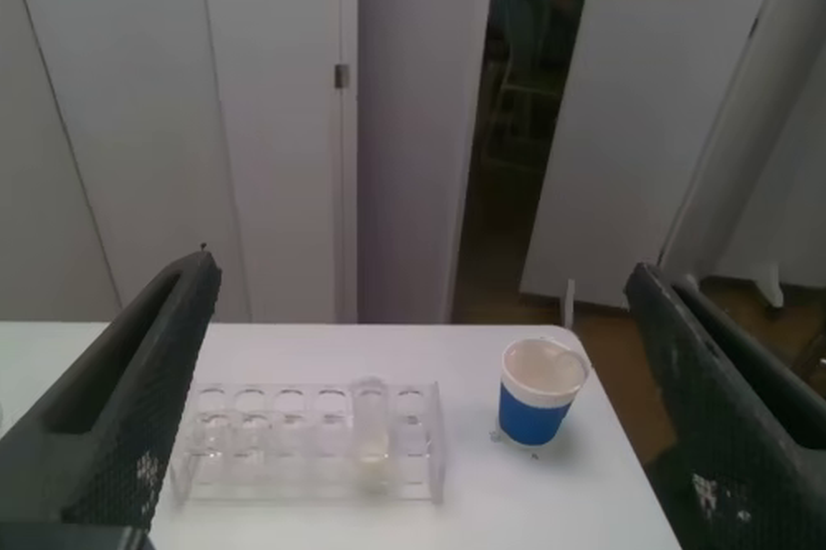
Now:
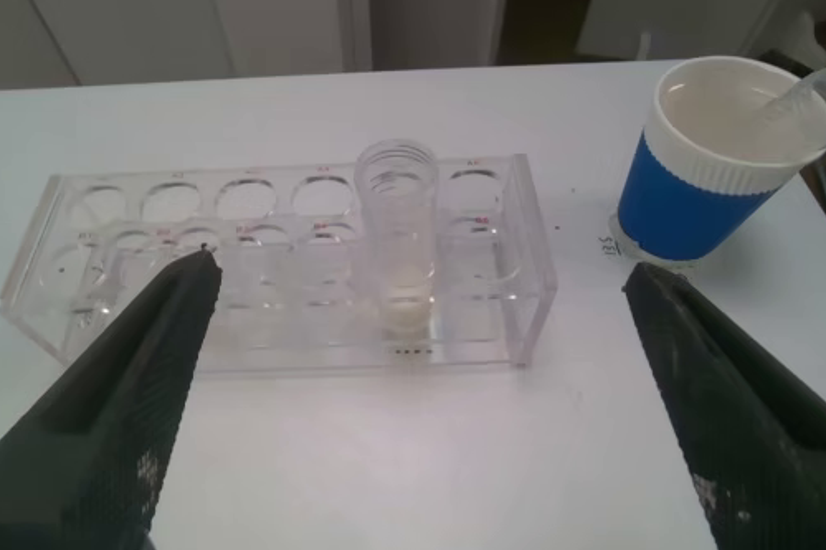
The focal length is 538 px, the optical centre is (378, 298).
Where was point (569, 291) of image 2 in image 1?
[469, 462]
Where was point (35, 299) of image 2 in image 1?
[179, 450]
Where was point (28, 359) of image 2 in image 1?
hidden
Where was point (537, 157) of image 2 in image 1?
[455, 383]
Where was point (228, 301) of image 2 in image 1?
[281, 454]
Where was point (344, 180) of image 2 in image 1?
[343, 394]
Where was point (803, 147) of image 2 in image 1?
[572, 384]
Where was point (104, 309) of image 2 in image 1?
[215, 457]
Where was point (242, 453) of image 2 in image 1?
[275, 549]
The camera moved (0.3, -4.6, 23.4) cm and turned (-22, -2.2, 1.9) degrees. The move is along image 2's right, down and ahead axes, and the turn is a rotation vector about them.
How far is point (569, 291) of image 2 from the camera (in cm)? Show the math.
Same point in image 1: (469, 462)
Lens distortion: small
With the camera's turn undone = (469, 462) rotated by (22, 2.2, -1.9) degrees = (488, 248)
Parallax in x = 488 - 569 = -81 px
Pixels from centre = 488 - 378 = 110 px
Depth = (focal length * move right - pixels from centre * move ahead) / parallax = (538 * 0.3 - 110 * 23.4) / (-81) = (161.4 - 2574) / (-81) = -2412.6 / (-81) = 29.8 cm
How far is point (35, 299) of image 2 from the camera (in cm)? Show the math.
Same point in image 1: (179, 450)
Lens distortion: small
With the camera's turn undone = (179, 450) rotated by (22, 2.2, -1.9) degrees = (210, 245)
Parallax in x = 210 - 35 = 175 px
Pixels from centre = 210 - 378 = -168 px
Depth = (focal length * move right - pixels from centre * move ahead) / parallax = (538 * 0.3 - (-168) * 23.4) / 175 = (161.4 - (-3931.2)) / 175 = 4092.6 / 175 = 23.4 cm
